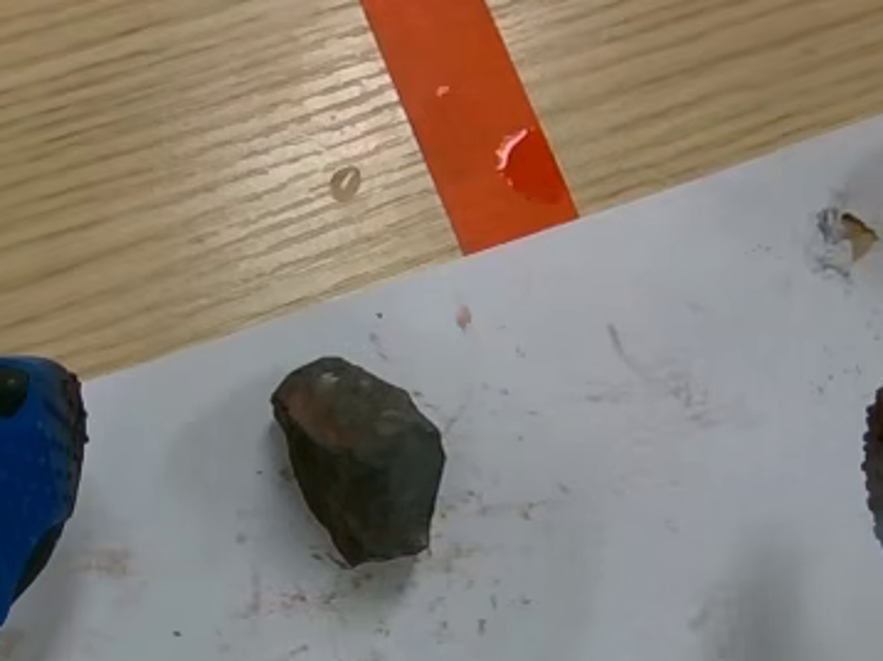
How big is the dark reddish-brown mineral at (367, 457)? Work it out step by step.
True size ≈ 2.9 cm
Edge pixels: (320, 361), (415, 553)
Apparent size = sqrt((415 - 320)^2 + (553 - 361)^2) = 214 px
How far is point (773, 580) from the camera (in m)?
0.145
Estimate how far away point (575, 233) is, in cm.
15.2
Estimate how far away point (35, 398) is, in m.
0.097
